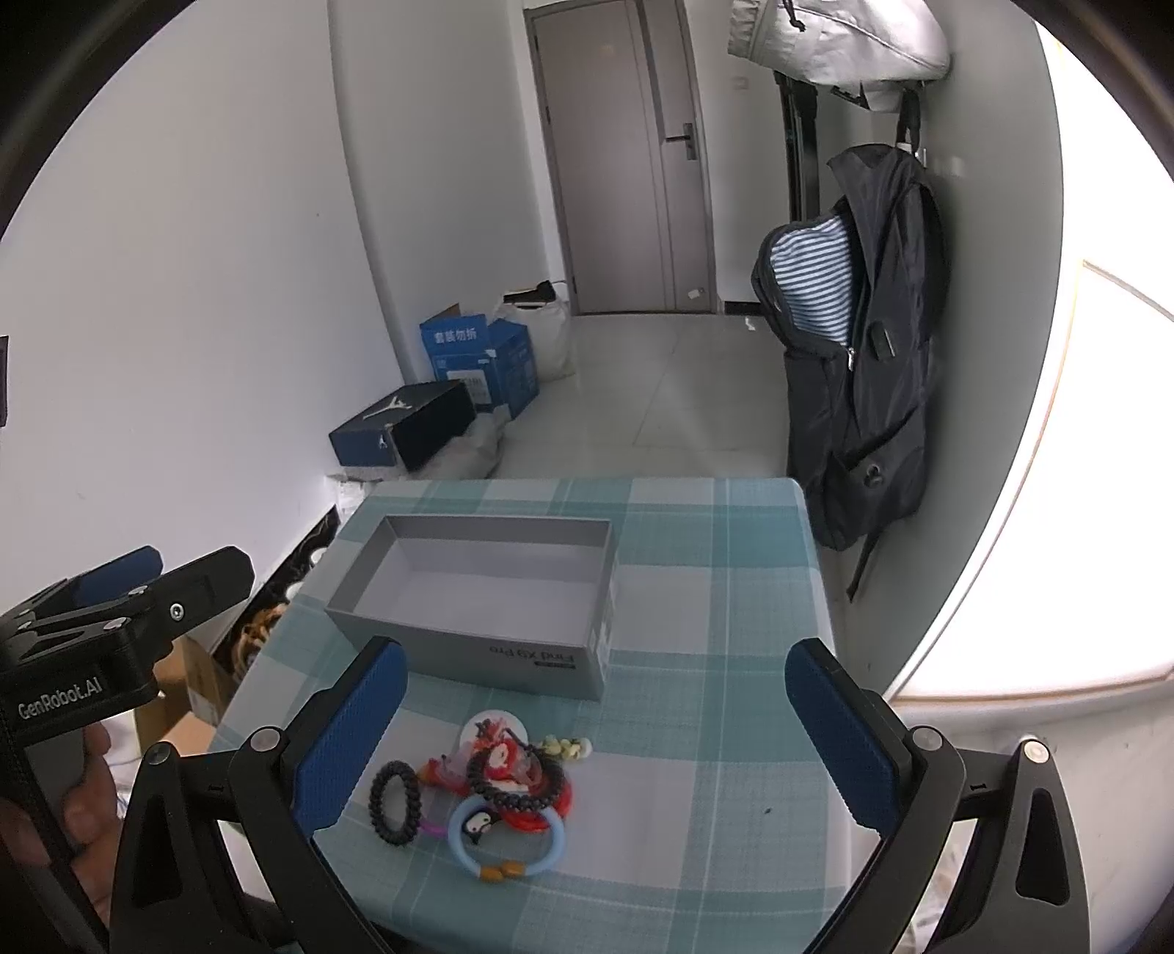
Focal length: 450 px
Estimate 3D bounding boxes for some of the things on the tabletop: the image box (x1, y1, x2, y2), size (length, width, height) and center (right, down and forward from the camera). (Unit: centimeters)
gray cardboard box: [326, 516, 616, 700]; [19.2, 10.7, 6.0]; [-7.6, 8.1, 28.7] cm

